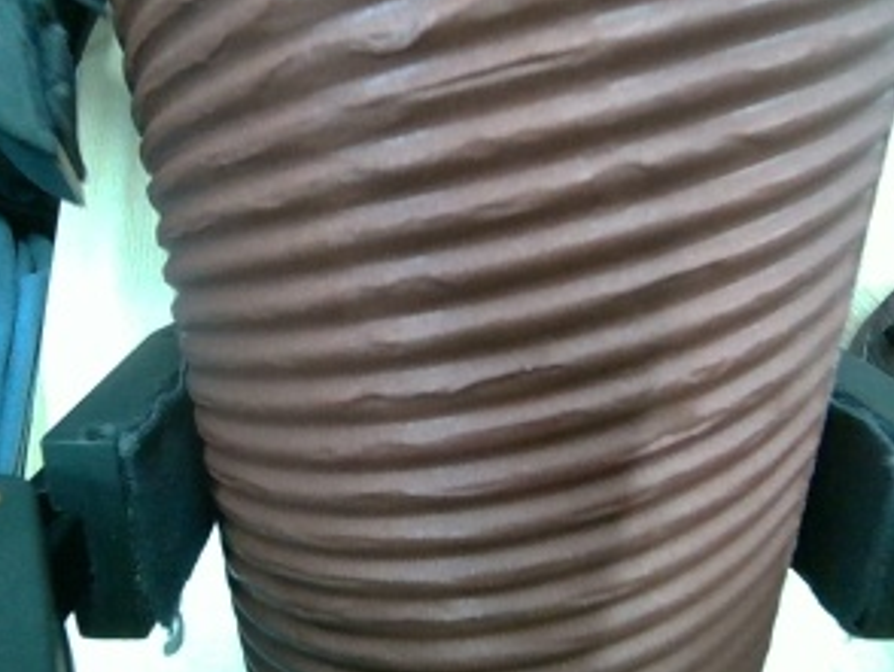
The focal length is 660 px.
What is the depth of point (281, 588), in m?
0.07
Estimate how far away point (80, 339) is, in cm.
22.6
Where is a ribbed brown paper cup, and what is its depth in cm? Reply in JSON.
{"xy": [515, 159], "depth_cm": 4.6}
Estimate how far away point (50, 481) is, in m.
0.07
